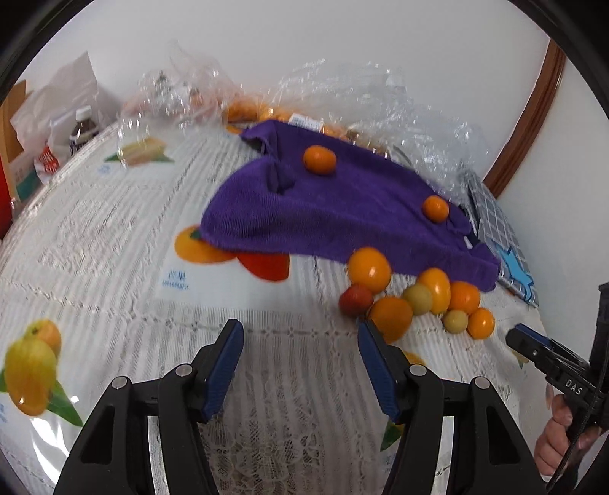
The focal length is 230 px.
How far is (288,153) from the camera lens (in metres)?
0.281

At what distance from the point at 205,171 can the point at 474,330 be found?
318 millimetres

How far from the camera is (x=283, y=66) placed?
1.103ft

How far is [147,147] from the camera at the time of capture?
19.2 centimetres

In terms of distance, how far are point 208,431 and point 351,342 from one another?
102 mm

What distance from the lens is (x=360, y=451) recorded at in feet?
0.312

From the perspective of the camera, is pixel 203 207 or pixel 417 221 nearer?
pixel 203 207

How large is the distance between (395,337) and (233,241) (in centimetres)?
12.8

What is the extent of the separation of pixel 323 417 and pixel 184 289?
0.108 meters

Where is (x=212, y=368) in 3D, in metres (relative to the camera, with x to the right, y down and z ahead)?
(-0.032, 0.037, 0.074)

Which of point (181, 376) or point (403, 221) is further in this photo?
point (403, 221)

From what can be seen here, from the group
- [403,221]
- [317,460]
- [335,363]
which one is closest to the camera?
[317,460]

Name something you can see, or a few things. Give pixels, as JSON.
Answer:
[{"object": "purple towel", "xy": [343, 213]}, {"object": "lace tablecloth", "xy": [114, 236]}]

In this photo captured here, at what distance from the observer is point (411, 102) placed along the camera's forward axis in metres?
0.385

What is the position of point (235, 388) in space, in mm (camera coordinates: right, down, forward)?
(-33, 63, 103)

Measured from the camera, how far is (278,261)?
0.168 meters

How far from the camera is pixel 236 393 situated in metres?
0.101

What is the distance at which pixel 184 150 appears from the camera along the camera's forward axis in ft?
0.742
